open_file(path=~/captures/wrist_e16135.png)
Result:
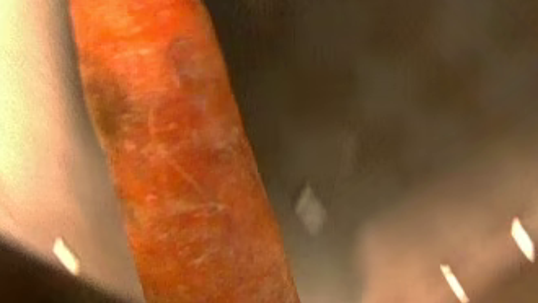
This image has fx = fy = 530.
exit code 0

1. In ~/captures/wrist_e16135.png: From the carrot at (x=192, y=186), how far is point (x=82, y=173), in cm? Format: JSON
{"estimate_cm": 2.8}
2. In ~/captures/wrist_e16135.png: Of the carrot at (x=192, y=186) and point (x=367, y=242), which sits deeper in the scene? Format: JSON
{"estimate": "point (x=367, y=242)"}
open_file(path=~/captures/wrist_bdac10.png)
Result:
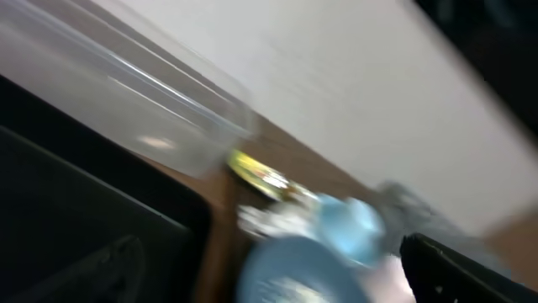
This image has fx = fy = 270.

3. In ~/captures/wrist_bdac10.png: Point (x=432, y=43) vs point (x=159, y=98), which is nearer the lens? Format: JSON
{"estimate": "point (x=159, y=98)"}
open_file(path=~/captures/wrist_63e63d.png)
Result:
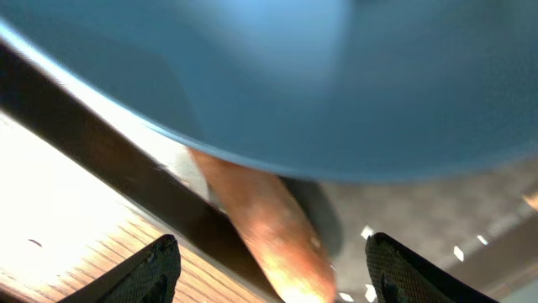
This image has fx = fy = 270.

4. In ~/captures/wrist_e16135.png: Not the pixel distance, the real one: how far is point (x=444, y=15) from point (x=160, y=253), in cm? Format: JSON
{"estimate_cm": 6.2}
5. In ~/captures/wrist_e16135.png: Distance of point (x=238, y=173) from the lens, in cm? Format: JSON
{"estimate_cm": 7.9}
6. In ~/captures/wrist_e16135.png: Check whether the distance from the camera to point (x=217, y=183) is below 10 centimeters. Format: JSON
{"estimate": true}
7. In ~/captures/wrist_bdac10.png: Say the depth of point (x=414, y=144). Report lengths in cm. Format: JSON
{"estimate_cm": 70.1}
